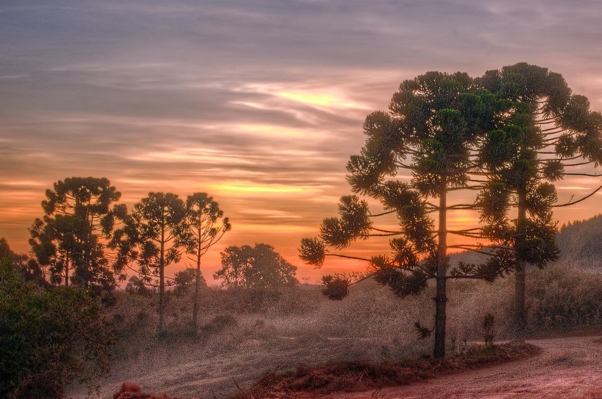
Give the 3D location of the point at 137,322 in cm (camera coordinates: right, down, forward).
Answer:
(-936, 720, 4065)

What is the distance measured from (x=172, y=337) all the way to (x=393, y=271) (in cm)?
1918

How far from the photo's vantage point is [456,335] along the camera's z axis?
94.9 ft

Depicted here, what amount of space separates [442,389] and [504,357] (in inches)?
205

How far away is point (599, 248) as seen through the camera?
72.4 metres

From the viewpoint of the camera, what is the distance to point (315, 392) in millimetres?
13958

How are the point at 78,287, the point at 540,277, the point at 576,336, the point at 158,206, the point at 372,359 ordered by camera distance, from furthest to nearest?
the point at 158,206
the point at 540,277
the point at 576,336
the point at 372,359
the point at 78,287

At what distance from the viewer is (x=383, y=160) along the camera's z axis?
2044cm

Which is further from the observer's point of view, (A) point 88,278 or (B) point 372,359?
(A) point 88,278

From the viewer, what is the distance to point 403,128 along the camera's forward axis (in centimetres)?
2058

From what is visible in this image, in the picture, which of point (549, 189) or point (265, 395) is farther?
point (549, 189)

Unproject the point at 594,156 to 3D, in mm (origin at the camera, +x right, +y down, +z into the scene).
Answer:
(10394, -1533, 22893)

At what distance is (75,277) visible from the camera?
39.6m

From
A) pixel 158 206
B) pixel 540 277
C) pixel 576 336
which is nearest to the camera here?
pixel 576 336

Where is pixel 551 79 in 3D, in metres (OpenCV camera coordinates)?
(8.99, -4.32, 23.38)

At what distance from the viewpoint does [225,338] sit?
3216 cm

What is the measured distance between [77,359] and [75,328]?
1.80 feet

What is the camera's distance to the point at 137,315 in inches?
1628

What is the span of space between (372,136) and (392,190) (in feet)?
5.93

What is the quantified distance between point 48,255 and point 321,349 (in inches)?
914

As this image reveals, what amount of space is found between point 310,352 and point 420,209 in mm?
5496

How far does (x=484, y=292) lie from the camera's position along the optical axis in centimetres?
3521

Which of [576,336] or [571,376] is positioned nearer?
[571,376]
